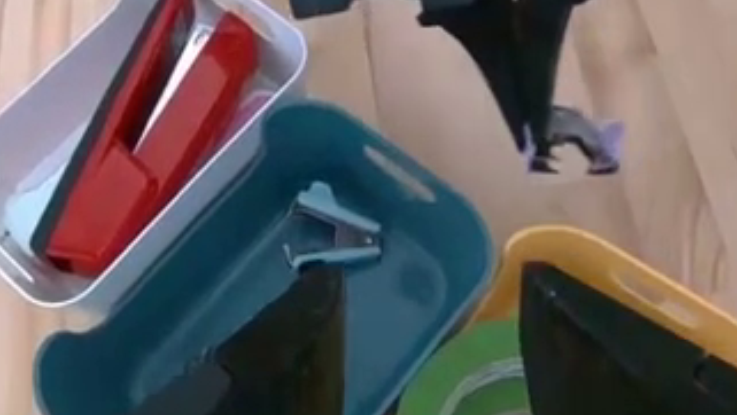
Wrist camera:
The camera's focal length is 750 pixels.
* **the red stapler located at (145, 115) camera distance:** 40.5cm
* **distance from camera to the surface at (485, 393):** 34.4cm
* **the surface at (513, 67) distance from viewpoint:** 31.2cm
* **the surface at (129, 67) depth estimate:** 40.4cm
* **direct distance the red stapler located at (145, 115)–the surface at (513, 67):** 20.6cm
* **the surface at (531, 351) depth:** 10.0cm
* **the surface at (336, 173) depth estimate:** 41.9cm
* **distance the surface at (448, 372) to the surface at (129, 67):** 23.5cm
